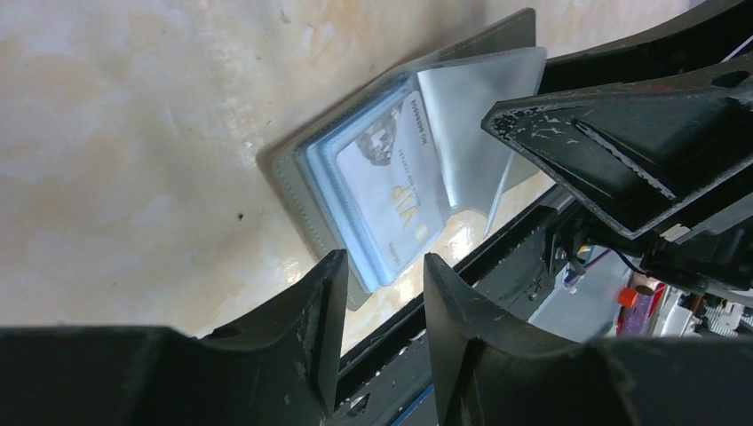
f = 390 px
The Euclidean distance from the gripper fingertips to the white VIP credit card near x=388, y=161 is 5.5 cm.
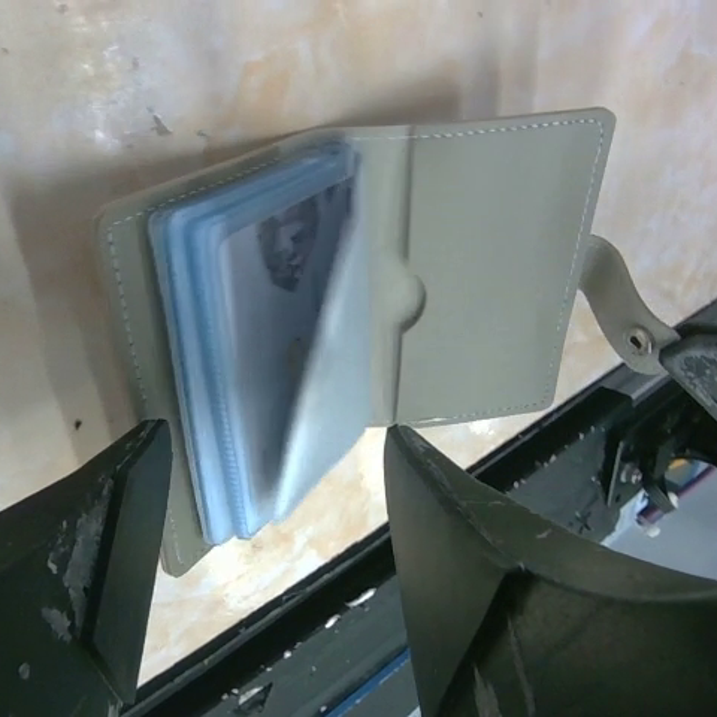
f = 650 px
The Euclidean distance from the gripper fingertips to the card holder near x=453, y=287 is 7.9 cm.
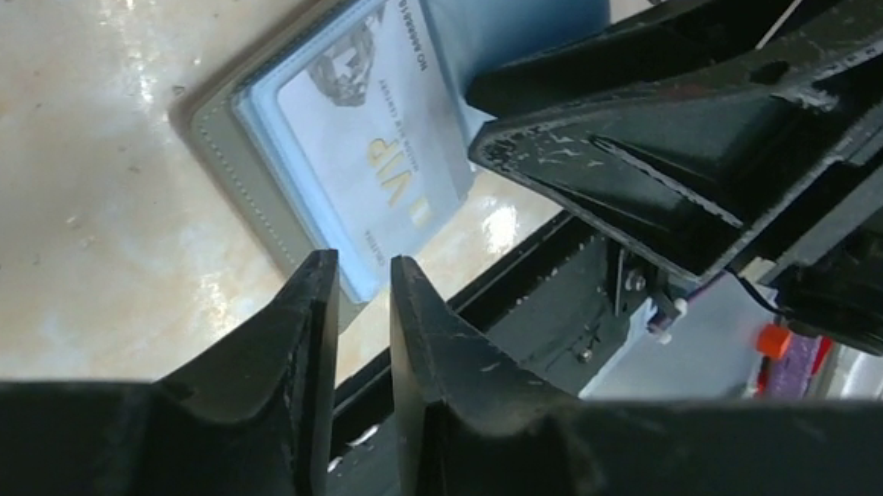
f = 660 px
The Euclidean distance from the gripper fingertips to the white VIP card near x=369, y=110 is 6.3 cm.
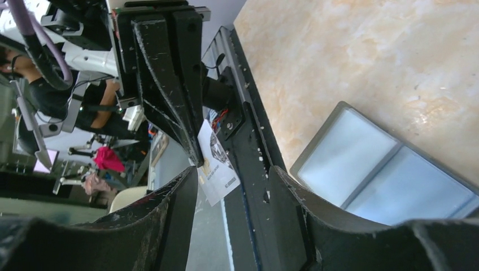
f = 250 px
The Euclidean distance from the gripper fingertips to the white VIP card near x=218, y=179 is 4.8 cm.
